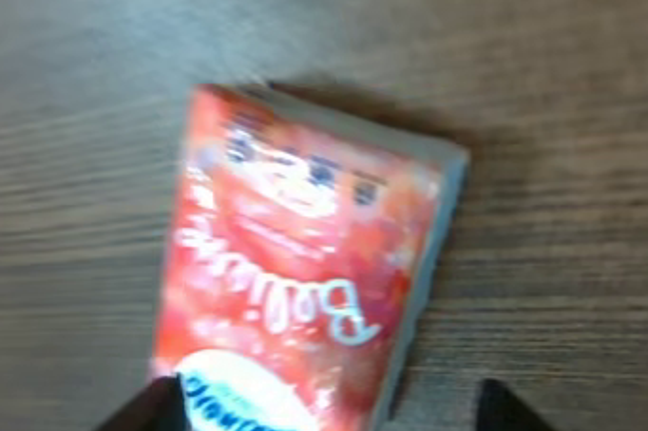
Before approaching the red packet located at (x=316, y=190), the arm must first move 0.2 cm to the left and 2.4 cm up.
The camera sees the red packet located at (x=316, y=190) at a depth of 10.8 cm.
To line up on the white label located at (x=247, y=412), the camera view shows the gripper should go down.
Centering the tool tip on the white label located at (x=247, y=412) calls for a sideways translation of 1.6 cm to the left.
